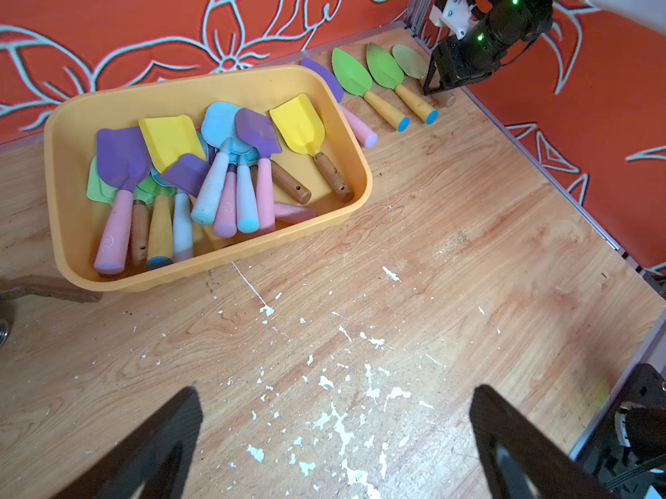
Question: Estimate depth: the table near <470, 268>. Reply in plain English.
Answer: Depth: 42.8 centimeters.

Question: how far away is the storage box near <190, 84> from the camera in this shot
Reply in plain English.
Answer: It's about 37.4 centimeters away.

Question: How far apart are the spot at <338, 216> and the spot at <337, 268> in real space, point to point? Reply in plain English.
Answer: It's about 8.1 centimeters.

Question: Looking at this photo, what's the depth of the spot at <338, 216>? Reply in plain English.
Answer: The spot at <338, 216> sits about 34.2 centimeters away.

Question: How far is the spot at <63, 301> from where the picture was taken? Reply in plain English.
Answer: 32.3 centimeters, roughly.

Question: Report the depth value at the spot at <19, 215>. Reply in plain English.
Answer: Maybe 34.8 centimeters.

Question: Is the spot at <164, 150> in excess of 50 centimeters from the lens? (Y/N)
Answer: N

